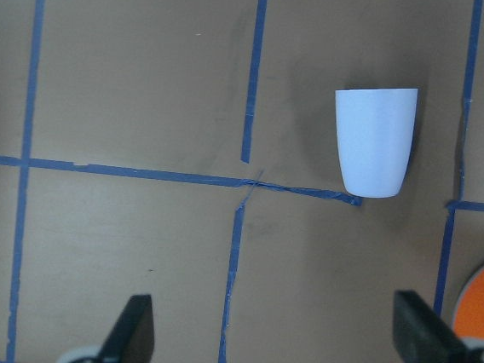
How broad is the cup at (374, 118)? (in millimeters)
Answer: 70 millimeters
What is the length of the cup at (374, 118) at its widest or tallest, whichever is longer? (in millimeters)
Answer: 107 millimeters
